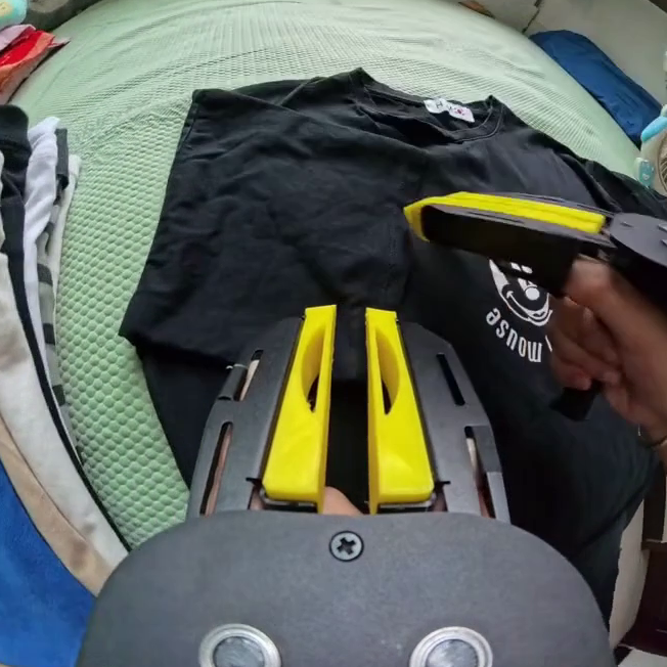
Of point (231, 194) and point (309, 112), which is a longer way from the camera?
Options: point (309, 112) | point (231, 194)
point (309, 112)
Of point (278, 118) and point (361, 359), which is a longer way from the camera?
Options: point (278, 118) | point (361, 359)
point (278, 118)
Tell me the distance from the camera to point (430, 301).
Options: 95 cm | 45 cm | 21 cm
21 cm
Point (340, 226) is how far from the camera?
Options: 21 cm | 29 cm | 41 cm
21 cm
Estimate how far from the lens point (379, 250) is.
Options: 21 cm | 33 cm
21 cm
Q: distance between point (340, 226) and point (231, 194)?
Options: 5 cm | 9 cm | 3 cm
9 cm
Next, the distance between point (309, 112) and point (430, 301).
Options: 22 cm | 11 cm
22 cm
